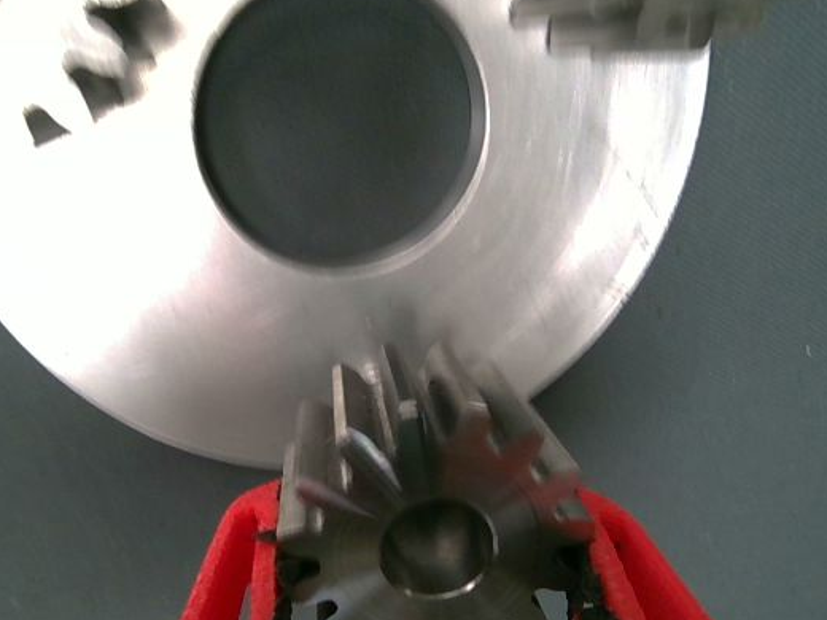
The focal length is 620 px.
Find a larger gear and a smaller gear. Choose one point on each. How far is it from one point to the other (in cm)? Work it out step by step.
Larger gear: pixel (0, 67), depth ≈ 7.2 cm
Smaller gear: pixel (433, 511), depth ≈ 8.1 cm
Difference across the image ≈ 7.5 cm
Depth difference = 8.1 - 7.2 = 0.9 cm
Distance = √(difference across the image² + depth difference²) = √(7.5² + 0.9²) = 7.6 cm
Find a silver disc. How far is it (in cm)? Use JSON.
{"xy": [93, 237], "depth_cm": 10.8}
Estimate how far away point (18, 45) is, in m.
0.071
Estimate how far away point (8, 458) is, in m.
0.128
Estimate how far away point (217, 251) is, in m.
0.113
